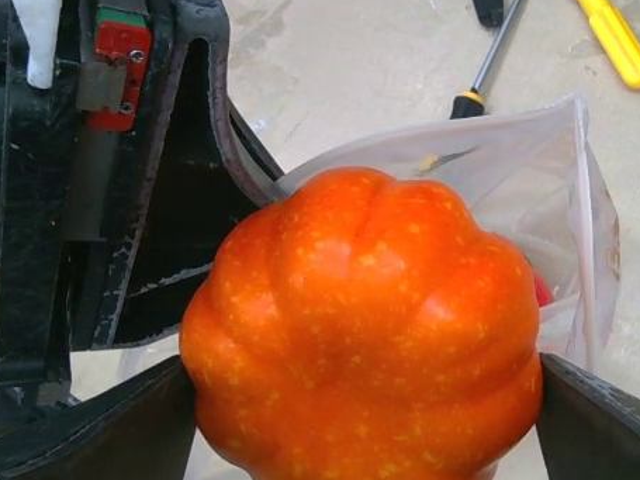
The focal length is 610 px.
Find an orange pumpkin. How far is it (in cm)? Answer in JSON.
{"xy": [360, 323], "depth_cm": 10.5}
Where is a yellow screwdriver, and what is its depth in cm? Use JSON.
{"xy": [613, 33], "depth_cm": 37.7}
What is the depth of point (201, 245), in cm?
16.0
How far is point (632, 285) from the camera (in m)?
0.357
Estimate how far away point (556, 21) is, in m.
0.409
